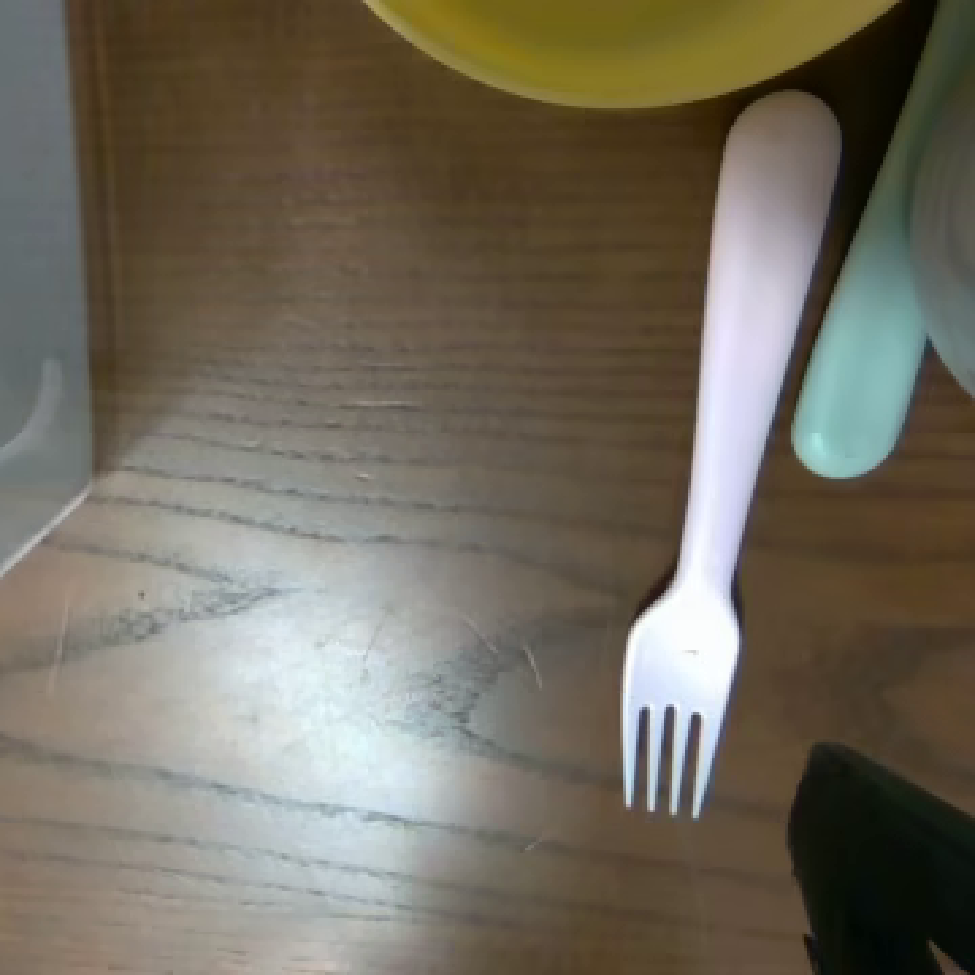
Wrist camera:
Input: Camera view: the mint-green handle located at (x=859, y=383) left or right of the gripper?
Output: Right, that's it.
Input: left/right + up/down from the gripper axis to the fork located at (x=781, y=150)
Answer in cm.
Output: The in-plane displacement from the gripper axis to the fork located at (x=781, y=150) amounts to 8.1 cm right and 6.0 cm up.
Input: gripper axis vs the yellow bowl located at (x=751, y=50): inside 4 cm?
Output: No.
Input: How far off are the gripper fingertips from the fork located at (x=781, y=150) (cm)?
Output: My estimate: 14.9 cm.
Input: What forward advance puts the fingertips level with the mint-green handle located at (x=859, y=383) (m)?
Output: The mint-green handle located at (x=859, y=383) is 0.100 m ahead.
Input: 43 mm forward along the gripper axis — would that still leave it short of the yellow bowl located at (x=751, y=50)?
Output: Yes.
